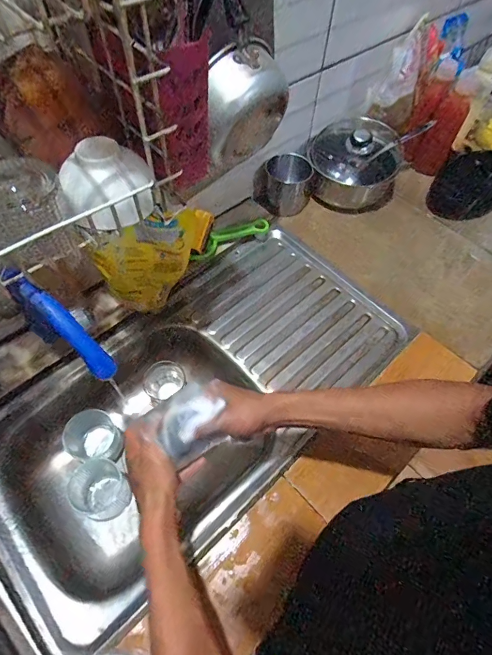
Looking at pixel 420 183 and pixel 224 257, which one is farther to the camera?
pixel 420 183

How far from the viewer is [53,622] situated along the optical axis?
48.9 centimetres

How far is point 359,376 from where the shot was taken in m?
0.70

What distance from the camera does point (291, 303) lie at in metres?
0.78

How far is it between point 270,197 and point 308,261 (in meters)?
0.18

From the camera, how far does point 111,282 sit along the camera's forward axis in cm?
65.9

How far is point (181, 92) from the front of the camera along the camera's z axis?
38.0cm

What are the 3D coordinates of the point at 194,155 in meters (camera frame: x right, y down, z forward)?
(-0.061, -0.204, 0.448)

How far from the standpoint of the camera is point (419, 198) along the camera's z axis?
960 millimetres

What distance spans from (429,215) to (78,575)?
1019 millimetres

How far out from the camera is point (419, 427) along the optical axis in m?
0.42

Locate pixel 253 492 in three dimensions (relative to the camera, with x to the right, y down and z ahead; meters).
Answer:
(0.011, 0.253, 0.580)

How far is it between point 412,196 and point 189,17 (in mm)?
787

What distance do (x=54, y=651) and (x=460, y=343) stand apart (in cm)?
83.9

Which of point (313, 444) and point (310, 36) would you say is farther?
point (310, 36)

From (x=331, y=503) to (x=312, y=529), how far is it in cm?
4.6

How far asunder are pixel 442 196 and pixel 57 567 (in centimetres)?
124.5

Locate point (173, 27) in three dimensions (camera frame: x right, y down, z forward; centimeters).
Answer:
(-6.4, -26.2, 33.2)

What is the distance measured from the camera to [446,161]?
102.0cm

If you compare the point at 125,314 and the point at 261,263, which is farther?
the point at 261,263

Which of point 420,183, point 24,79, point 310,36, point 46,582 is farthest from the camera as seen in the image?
point 420,183

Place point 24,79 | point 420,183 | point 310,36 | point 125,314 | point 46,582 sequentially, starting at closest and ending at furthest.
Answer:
point 24,79 < point 46,582 < point 125,314 < point 310,36 < point 420,183

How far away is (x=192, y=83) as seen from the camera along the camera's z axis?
384 millimetres
